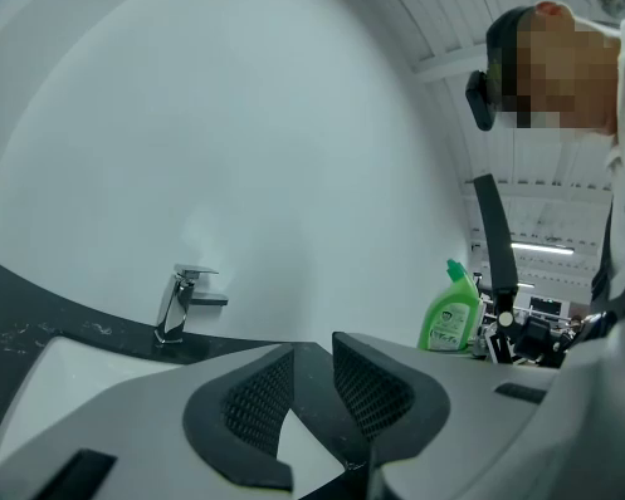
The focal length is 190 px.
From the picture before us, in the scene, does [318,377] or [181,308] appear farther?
[318,377]

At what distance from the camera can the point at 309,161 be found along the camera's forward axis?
1.850 ft

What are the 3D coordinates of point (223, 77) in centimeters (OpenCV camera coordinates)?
(-22.5, -43.4, 34.8)

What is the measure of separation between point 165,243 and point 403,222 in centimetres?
107.8

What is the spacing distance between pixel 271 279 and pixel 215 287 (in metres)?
0.158

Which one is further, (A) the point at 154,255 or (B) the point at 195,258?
(B) the point at 195,258

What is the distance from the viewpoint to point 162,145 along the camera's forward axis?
312mm

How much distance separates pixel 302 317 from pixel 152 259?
480 mm

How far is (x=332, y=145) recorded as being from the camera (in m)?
0.611

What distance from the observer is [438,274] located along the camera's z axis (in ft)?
5.596

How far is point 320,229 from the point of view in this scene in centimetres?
63.1

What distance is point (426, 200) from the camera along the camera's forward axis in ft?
4.039

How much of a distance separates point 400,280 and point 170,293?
44.94 inches

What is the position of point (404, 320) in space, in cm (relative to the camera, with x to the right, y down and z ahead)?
(67.1, 52.4, 127.4)

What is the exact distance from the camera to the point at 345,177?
0.672m

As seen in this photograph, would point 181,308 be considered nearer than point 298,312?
Yes

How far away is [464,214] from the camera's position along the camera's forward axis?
93.06 inches

